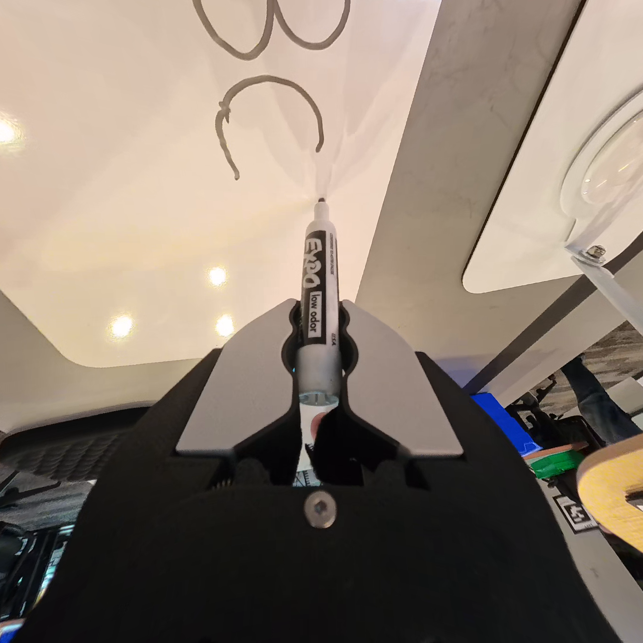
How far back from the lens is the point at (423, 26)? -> 11.8 cm
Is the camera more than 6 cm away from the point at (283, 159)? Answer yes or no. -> Yes
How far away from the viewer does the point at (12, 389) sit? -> 22.2 cm
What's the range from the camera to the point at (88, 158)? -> 12.5 cm
